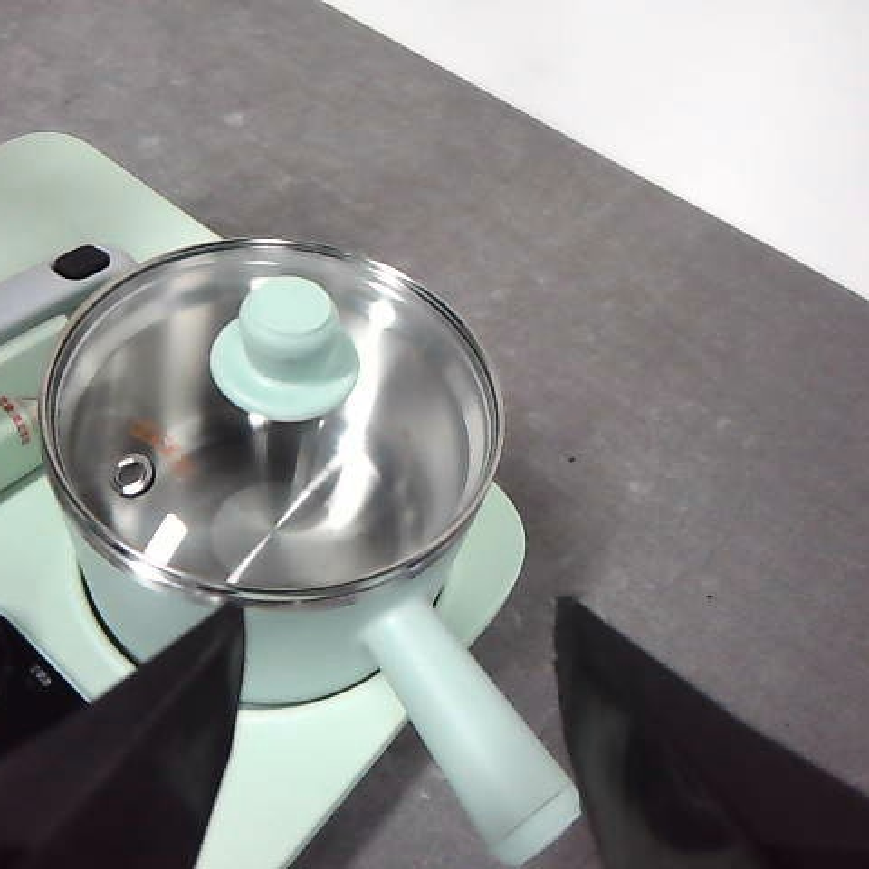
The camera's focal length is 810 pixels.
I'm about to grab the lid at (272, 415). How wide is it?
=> approximately 0.154 m
